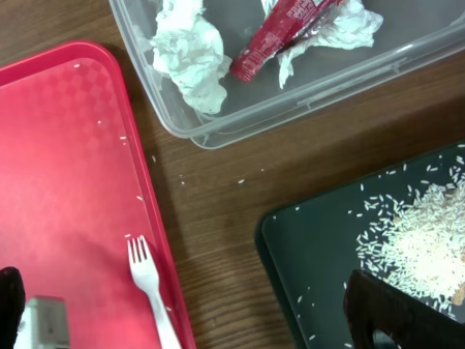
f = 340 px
> What planar nudge makes the fingers point straight at the tissue at x=190, y=60?
A: 0.4 cm to the right, 2.9 cm down B: 0.4 cm to the right, 2.9 cm up
B
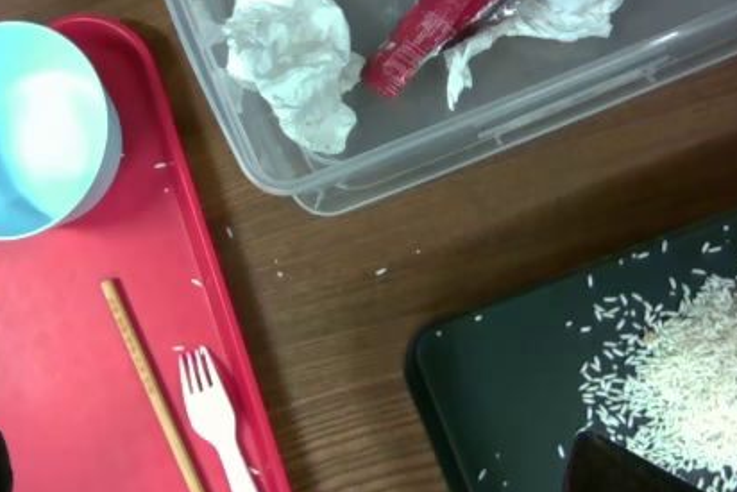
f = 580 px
> What planar nudge makes the fingers point straight at the tissue at x=294, y=61?
A: 0.2 cm to the right, 3.4 cm up B: 0.2 cm to the right, 3.4 cm down
A
